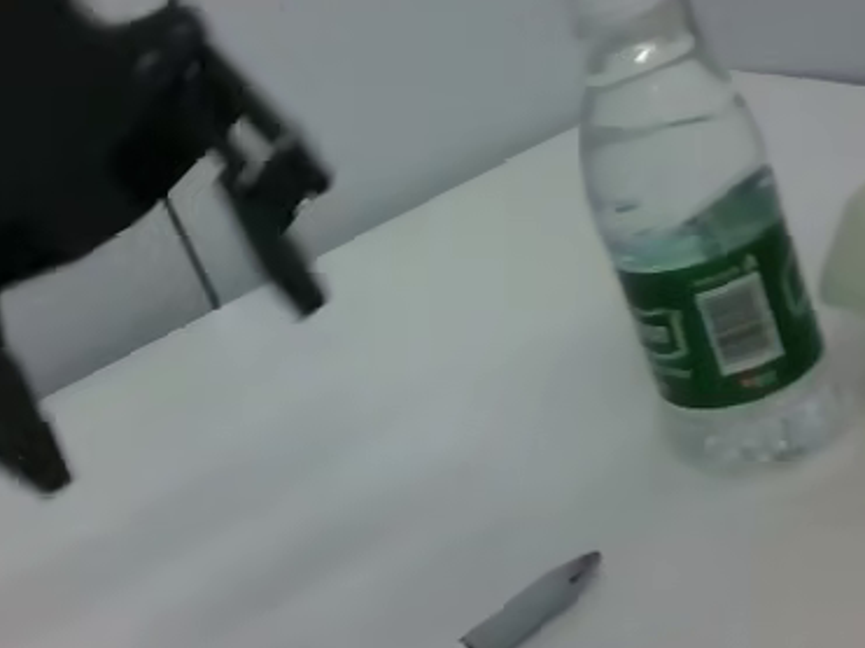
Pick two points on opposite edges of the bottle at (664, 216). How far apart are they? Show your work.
Real span ≈ 5.8 cm
Opposite edges: (602, 236), (776, 182)
Apparent span = √((776 - 602)² + (236 - 182)²) = 182 px
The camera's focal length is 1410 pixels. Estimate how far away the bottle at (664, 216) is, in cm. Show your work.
Distance from the camera = focal length · real span / apparent span = 1410 · 5.8 / 182 = 44.9 cm
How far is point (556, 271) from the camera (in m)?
0.706
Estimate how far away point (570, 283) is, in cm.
68.8
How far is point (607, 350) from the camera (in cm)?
60.6
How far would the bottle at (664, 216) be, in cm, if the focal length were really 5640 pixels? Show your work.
Distance from the camera = focal length · real span / apparent span = 5640 · 5.8 / 182 = 179.7 cm
